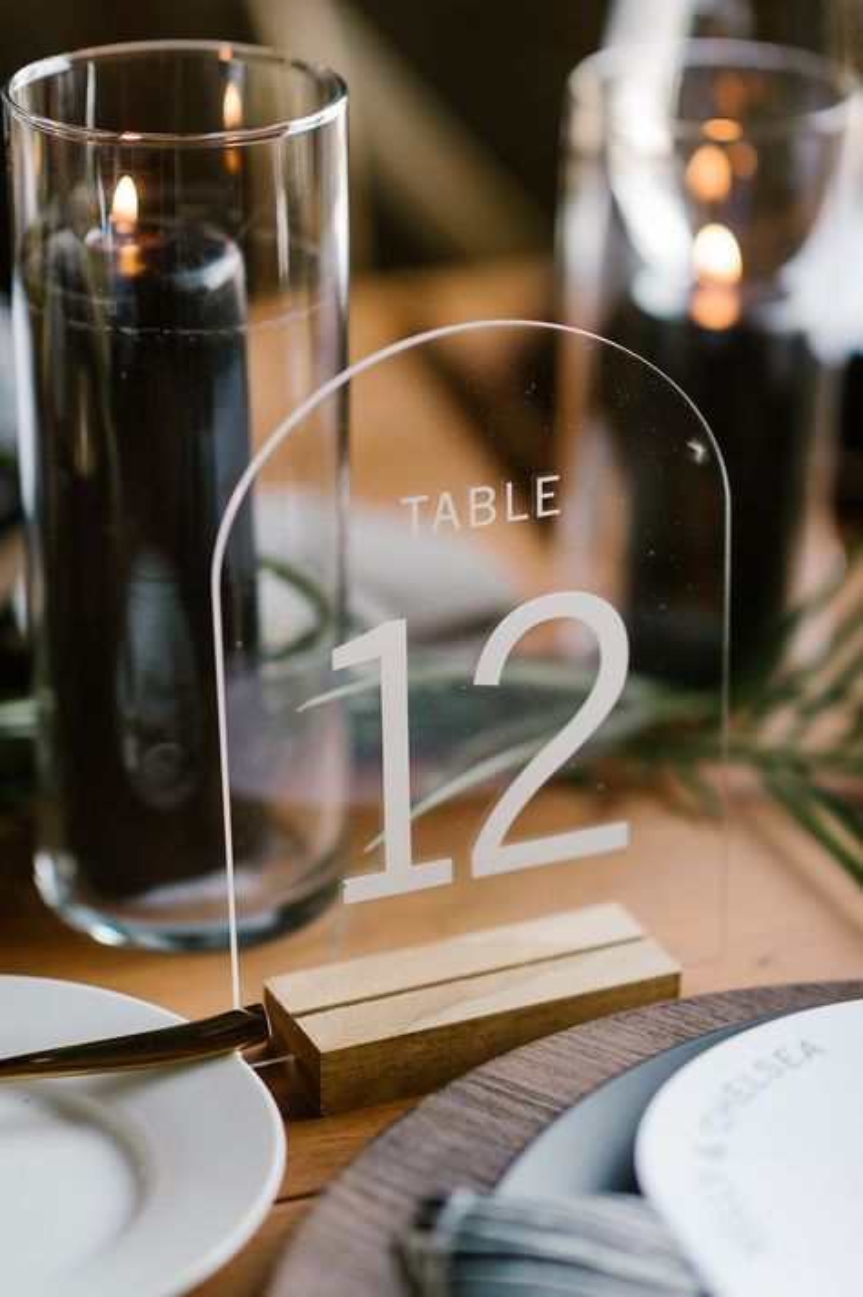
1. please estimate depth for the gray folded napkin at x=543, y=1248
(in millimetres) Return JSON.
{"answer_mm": 566}
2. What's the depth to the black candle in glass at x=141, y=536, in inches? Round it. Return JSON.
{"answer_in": 29}
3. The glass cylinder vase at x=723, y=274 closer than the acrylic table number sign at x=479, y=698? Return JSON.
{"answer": false}
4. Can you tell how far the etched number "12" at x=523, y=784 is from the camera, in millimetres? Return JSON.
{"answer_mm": 721}
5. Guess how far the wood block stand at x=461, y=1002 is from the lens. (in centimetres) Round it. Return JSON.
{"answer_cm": 70}
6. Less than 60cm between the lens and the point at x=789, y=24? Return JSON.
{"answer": false}
